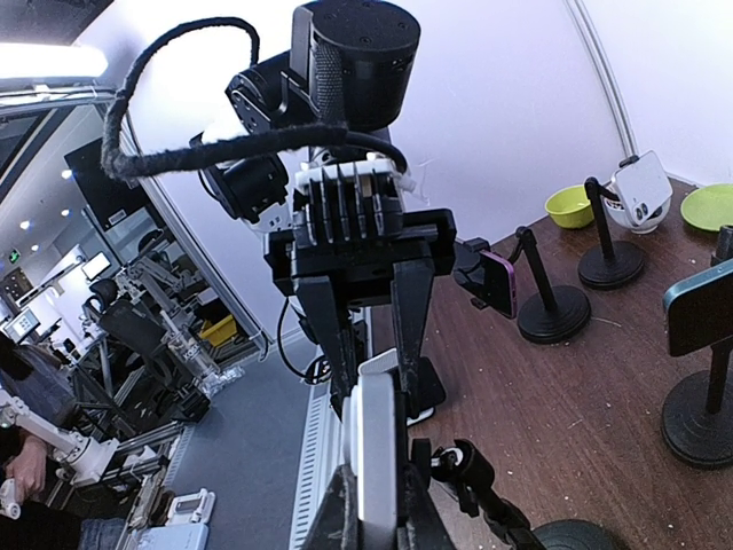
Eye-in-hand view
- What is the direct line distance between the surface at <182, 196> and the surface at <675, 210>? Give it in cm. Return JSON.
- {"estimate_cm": 99.8}
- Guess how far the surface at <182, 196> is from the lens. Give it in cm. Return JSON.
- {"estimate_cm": 79.1}
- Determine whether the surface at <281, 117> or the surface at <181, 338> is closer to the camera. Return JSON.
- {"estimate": "surface at <281, 117>"}
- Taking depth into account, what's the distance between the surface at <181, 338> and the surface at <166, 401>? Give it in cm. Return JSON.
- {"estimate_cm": 253.8}
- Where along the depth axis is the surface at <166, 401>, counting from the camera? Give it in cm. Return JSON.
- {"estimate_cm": 284.7}
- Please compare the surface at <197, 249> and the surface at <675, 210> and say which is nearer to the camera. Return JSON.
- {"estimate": "surface at <675, 210>"}
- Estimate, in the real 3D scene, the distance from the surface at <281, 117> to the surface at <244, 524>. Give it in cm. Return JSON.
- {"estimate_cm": 53.5}
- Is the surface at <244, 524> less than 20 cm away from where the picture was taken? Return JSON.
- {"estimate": false}
